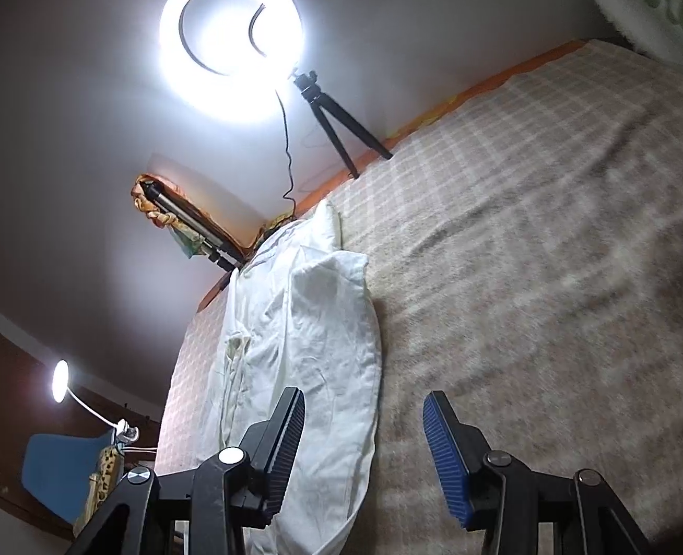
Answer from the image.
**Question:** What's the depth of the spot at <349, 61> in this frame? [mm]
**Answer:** About 499 mm.

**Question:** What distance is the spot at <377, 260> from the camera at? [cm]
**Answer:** The depth is 36.3 cm.

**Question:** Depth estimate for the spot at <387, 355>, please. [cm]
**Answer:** Close to 27.1 cm.

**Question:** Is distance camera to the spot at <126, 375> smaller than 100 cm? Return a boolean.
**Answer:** False

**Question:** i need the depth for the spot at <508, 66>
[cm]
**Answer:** Depth: 45.3 cm.

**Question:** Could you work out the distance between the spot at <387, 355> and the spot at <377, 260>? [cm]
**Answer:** 12.5 cm

